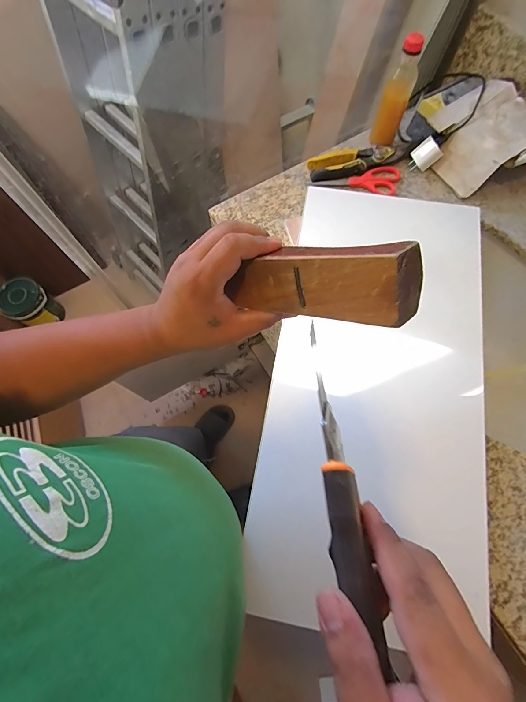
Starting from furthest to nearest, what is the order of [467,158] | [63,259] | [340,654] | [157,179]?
1. [63,259]
2. [157,179]
3. [467,158]
4. [340,654]

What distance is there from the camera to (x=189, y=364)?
1.160 m

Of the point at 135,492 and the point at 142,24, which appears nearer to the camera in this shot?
the point at 135,492

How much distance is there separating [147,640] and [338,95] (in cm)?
96.9

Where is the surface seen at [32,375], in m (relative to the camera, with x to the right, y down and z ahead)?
(-0.215, 0.023, 0.306)

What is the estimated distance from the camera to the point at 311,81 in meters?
1.038

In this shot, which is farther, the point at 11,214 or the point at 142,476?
the point at 11,214

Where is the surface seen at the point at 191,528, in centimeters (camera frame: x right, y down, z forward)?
(-6.3, 15.5, 28.6)

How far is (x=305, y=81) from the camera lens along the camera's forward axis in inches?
40.82

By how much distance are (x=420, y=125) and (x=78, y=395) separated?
0.774m

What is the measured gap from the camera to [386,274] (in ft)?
0.657

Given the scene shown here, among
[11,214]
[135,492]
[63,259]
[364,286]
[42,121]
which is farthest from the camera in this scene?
[63,259]

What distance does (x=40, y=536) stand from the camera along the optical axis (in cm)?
18.2

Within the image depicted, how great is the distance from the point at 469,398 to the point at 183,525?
1.366ft

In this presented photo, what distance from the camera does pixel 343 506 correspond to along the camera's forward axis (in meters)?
0.176

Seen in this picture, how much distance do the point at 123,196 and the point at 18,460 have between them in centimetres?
124.7

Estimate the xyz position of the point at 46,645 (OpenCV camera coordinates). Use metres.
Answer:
(-0.103, 0.140, 0.156)

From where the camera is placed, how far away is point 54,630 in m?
0.162

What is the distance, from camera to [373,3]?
24.35 inches

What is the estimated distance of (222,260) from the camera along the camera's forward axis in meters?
0.251

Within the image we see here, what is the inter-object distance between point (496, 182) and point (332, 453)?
0.731m

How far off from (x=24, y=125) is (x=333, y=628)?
1.431 m

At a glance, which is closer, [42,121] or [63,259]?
[42,121]
